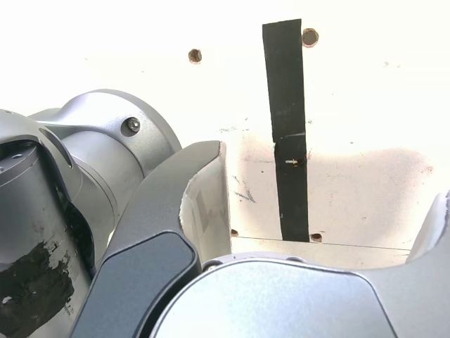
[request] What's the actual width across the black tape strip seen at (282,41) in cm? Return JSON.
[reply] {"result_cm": 2.0}
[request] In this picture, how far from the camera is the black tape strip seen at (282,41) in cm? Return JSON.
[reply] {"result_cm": 14.5}
